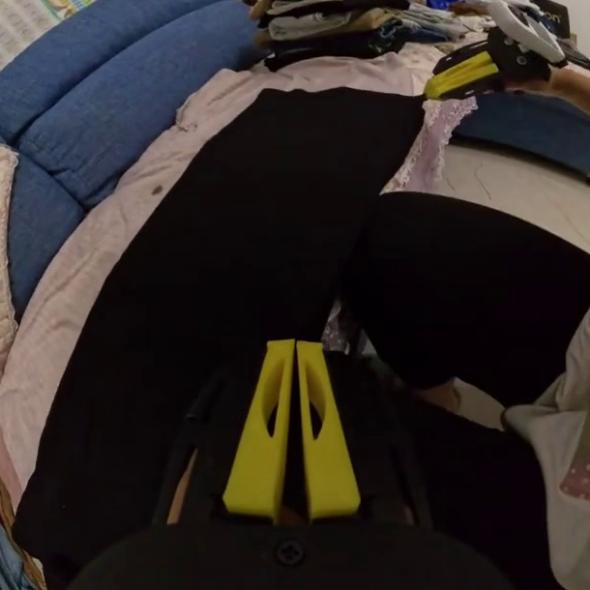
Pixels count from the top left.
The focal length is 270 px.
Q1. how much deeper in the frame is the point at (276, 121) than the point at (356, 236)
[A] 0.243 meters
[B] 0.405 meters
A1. [A]

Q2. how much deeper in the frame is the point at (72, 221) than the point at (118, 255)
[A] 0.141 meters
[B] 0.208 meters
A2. [B]

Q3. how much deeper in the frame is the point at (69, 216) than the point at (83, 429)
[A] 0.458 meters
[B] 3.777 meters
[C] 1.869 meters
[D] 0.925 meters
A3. [A]

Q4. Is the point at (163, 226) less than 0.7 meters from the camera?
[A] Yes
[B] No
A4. [A]

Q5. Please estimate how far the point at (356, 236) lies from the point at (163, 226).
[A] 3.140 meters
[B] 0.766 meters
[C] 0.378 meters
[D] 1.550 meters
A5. [C]

